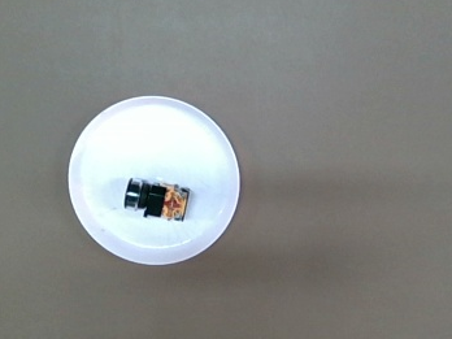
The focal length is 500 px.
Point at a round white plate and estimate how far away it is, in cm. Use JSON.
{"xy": [152, 138], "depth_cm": 54.6}
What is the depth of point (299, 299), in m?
0.590
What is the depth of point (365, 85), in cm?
54.3
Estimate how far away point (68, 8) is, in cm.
52.6
